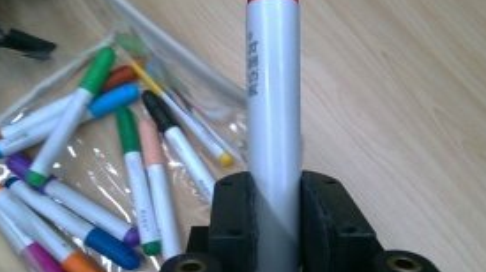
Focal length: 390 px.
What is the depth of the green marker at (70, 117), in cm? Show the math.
Physical size ≈ 13.7 cm
Opposite edges: (32, 182), (111, 48)
Size in pixels = √((111 − 32)² + (182 − 48)²) = 156 px
Distance = focal length × physical size / size in pixels = 390 × 13.7 / 156 = 34.2 cm
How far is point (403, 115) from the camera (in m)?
0.358
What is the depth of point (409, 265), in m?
0.070
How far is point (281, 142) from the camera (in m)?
0.101
